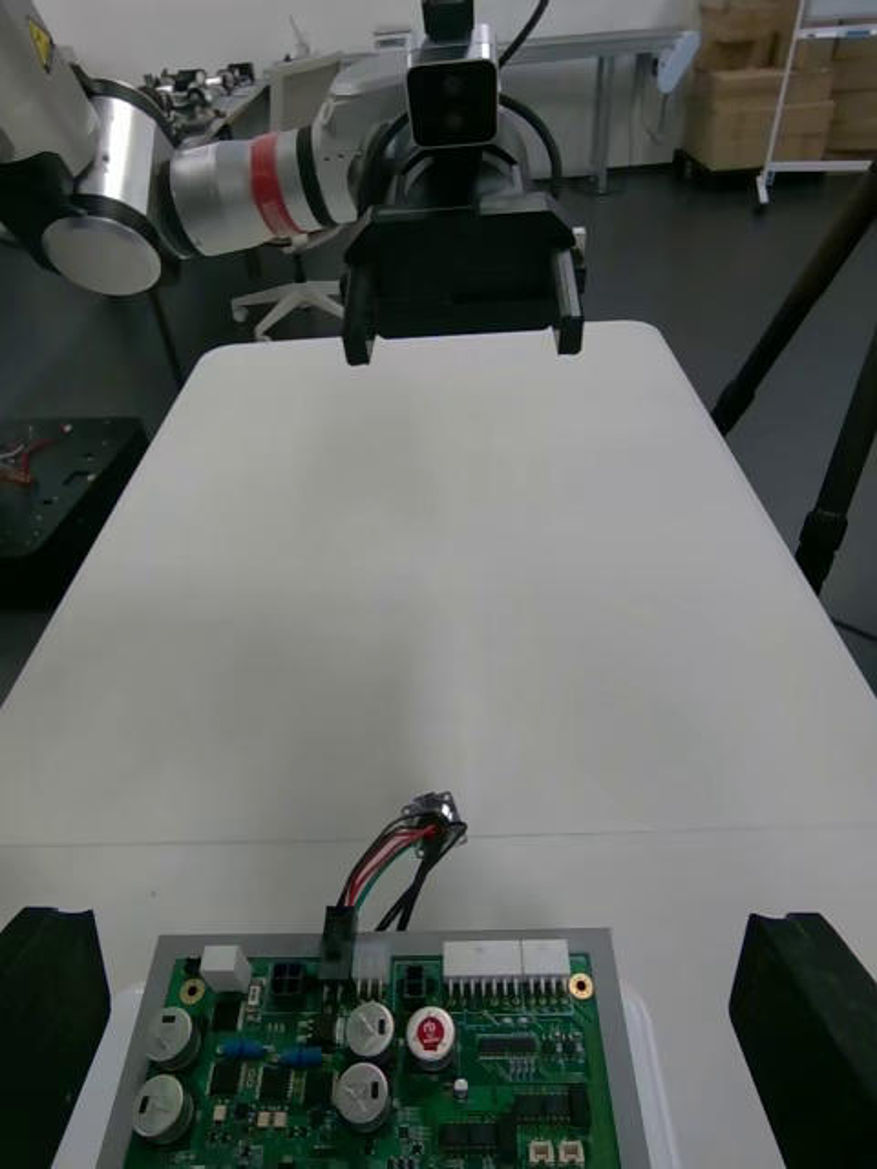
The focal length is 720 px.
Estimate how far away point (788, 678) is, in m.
0.581
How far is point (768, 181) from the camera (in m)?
4.256
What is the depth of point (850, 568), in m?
1.823
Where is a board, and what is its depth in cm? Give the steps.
Location: (538, 1073)
Edge pixels: (196, 1061), (605, 1061)
Apparent span = 605 - 196 = 409 px
Real span ≈ 15.6 cm
Distance = focal length · real span / apparent span = 720 · 15.6 / 409 = 27.5 cm
